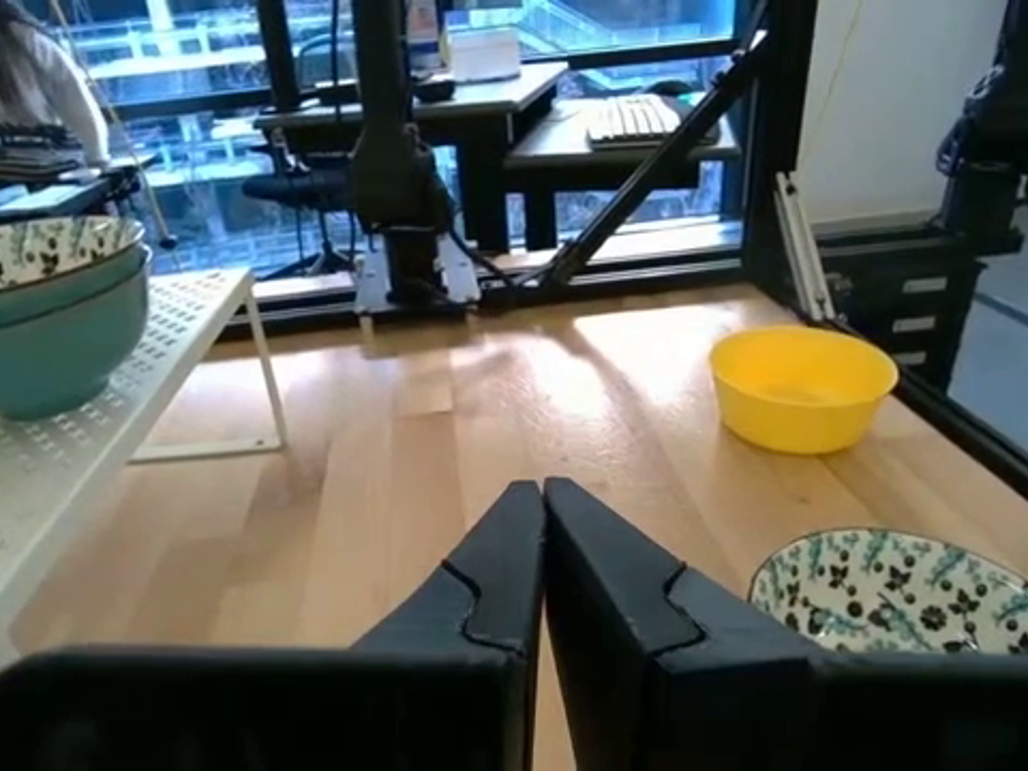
check: width of the yellow bowl at (804, 378) < 6in?
Options: No | Yes
Answer: Yes
What's the range from the camera to the blue-green bowl at (24, 371)?
Options: 3.5in | 6.1in | 10.8in
Answer: 10.8in
i need the depth for the yellow bowl at (804, 378)
Options: 6.8in | 20.1in | 11.7in | 34.7in
Answer: 20.1in
